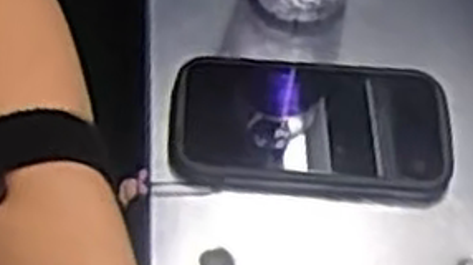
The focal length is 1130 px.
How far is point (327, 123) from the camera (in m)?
0.65
